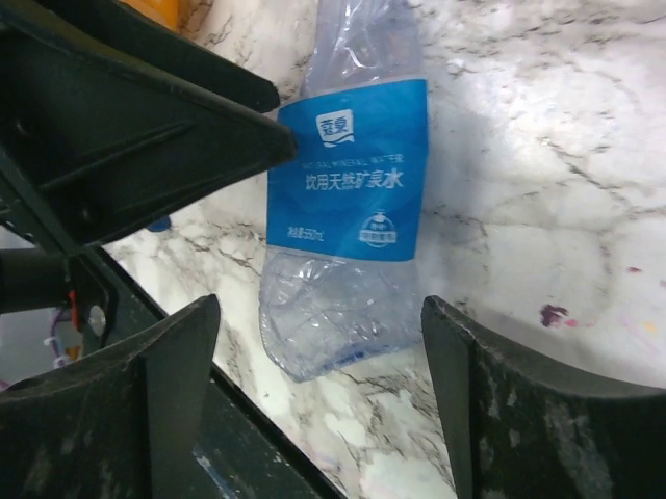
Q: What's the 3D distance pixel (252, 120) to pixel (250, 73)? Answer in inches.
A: 2.7
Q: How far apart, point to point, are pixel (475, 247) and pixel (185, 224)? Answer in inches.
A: 8.3
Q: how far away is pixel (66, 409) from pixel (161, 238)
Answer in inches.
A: 10.7
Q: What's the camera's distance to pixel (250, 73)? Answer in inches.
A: 7.4
